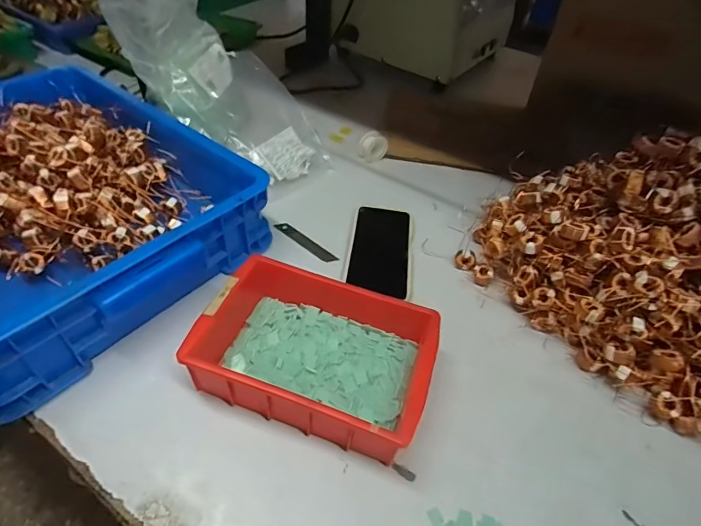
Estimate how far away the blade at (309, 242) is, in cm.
53.3
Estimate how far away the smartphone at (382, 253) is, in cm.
52.0
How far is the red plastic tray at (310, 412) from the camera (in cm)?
37.7
